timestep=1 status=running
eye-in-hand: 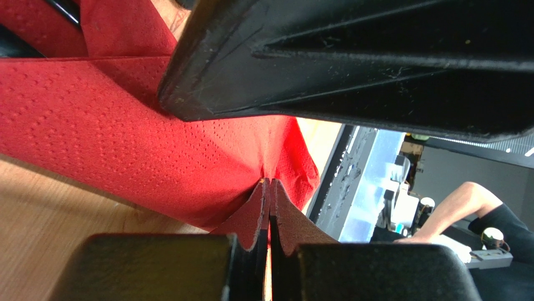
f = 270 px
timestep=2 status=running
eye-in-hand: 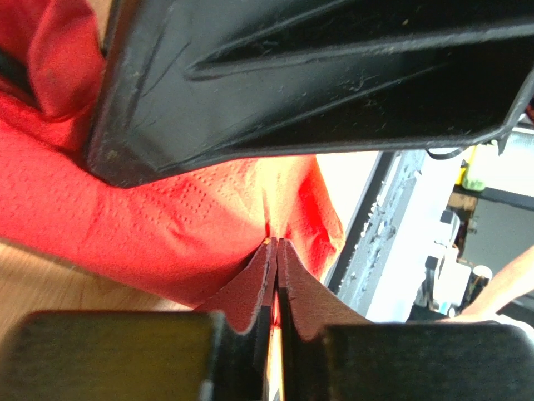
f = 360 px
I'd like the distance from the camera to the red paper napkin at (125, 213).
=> roughly 8.6 centimetres
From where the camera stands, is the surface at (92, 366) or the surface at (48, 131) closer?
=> the surface at (92, 366)
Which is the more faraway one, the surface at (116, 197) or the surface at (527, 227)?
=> the surface at (527, 227)
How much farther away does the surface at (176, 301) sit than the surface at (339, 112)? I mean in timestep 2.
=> roughly 4.5 centimetres
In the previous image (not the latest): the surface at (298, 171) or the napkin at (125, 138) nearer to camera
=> the napkin at (125, 138)
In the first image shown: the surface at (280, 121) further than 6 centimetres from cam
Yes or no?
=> yes
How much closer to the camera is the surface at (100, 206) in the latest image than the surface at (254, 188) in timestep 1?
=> 5.4 centimetres
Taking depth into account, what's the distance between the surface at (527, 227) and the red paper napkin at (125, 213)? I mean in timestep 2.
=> roughly 459.2 centimetres
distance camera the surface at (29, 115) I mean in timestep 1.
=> roughly 5.4 centimetres
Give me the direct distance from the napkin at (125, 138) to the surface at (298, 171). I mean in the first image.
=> roughly 10.8 centimetres
